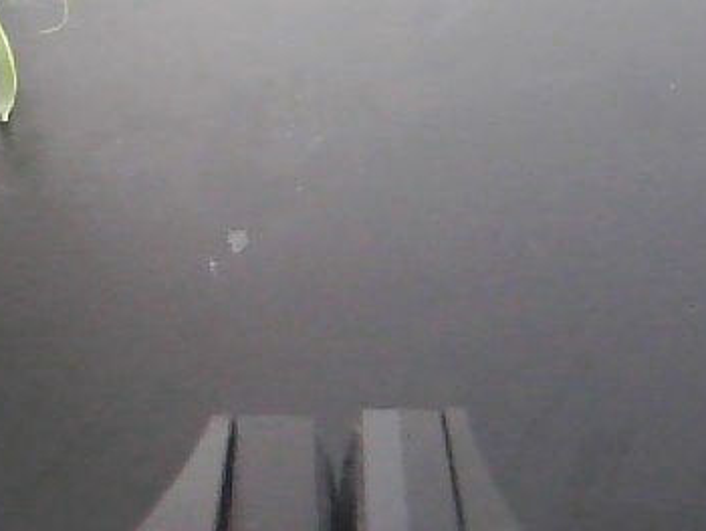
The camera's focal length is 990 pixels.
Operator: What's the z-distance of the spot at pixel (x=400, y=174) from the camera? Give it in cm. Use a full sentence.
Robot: The photo places the spot at pixel (x=400, y=174) at a depth of 40.8 centimetres.
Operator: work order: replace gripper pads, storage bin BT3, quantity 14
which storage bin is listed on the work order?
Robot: the storage bin listed is BT3.
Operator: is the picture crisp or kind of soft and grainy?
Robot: soft and grainy
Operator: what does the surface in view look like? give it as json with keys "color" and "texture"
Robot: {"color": "dark grey", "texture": "smooth"}
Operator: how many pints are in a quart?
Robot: two pints
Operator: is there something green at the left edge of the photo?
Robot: yes, there is
